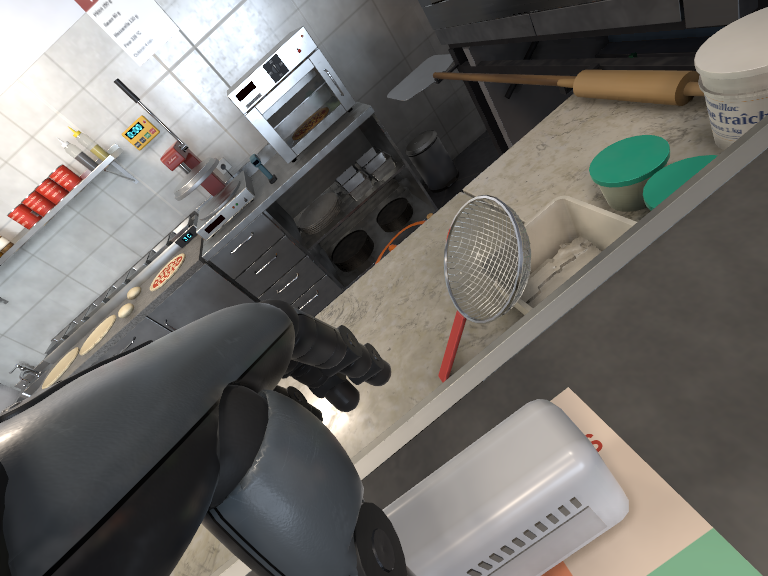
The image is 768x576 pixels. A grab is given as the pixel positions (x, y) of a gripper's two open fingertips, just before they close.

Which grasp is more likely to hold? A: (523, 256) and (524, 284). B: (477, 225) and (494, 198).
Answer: B

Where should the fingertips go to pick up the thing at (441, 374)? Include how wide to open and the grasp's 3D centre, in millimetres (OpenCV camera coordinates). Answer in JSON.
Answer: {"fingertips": [[447, 304], [474, 308]], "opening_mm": 50, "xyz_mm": [117, 28, 584]}

